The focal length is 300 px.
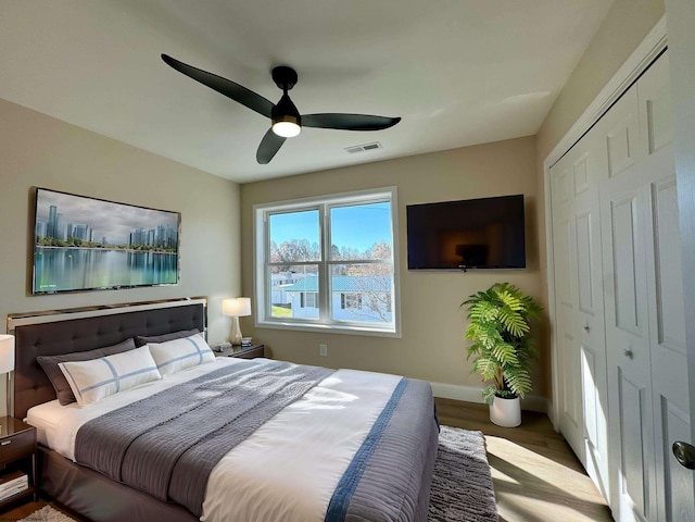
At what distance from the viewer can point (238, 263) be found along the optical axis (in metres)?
4.31

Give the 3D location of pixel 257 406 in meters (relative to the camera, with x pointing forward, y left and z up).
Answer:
(1.97, 0.58, -0.94)

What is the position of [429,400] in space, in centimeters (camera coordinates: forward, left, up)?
(217, -59, -100)

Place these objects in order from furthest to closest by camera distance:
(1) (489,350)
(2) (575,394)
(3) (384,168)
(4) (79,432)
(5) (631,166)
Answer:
1. (3) (384,168)
2. (1) (489,350)
3. (2) (575,394)
4. (4) (79,432)
5. (5) (631,166)

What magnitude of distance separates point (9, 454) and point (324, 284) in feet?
9.46

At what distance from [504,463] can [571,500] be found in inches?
16.7

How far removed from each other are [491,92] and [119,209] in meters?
3.35

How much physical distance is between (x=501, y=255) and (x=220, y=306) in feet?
11.1

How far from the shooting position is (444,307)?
3283 mm

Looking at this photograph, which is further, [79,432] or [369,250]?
[369,250]

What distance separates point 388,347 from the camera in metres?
3.53

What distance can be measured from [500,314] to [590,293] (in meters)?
0.77

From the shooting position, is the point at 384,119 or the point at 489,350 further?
the point at 489,350

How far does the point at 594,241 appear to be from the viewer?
1822 millimetres

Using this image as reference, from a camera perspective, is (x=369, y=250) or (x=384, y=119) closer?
(x=384, y=119)

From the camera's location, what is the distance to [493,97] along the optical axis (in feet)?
7.60

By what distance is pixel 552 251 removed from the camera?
2639 millimetres

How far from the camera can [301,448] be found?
1.49 metres

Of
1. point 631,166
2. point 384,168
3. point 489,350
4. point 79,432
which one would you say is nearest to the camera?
point 631,166

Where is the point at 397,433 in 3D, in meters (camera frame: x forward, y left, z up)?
(1.63, -0.27, -0.92)

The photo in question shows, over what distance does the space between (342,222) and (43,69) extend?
282 centimetres

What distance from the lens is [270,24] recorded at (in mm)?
1582

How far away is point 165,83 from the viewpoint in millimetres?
2041
